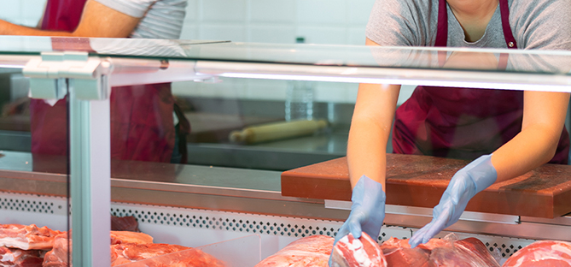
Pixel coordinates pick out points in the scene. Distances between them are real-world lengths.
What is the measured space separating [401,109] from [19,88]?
3.06m

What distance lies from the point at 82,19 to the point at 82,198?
1.68m

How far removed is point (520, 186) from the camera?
1592 millimetres

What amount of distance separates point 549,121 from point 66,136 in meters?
0.97

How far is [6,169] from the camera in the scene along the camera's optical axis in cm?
222

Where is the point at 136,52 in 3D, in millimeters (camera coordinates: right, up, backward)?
(-221, 120, -1356)

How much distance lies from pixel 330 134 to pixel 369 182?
278cm

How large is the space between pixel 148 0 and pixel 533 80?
6.40 feet

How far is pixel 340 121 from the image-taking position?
440cm

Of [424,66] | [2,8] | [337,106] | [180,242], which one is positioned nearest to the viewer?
[424,66]

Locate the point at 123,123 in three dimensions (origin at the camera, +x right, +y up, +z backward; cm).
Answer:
(-36, 2, -204)

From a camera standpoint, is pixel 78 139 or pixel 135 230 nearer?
pixel 78 139

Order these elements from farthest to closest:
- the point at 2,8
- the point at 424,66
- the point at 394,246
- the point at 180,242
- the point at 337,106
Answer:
the point at 2,8 > the point at 337,106 > the point at 180,242 > the point at 394,246 > the point at 424,66

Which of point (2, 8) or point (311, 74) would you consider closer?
point (311, 74)

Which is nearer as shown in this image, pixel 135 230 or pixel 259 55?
pixel 259 55

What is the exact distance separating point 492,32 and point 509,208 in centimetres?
72

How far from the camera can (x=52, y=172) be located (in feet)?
7.07

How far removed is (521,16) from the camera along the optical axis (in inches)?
82.6

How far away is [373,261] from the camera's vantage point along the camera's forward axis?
1445mm

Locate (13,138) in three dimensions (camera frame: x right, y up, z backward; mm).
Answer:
(-1328, -24, -4499)

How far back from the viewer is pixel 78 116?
1.29m

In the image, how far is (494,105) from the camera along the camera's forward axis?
237 cm

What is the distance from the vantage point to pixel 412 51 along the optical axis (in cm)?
132
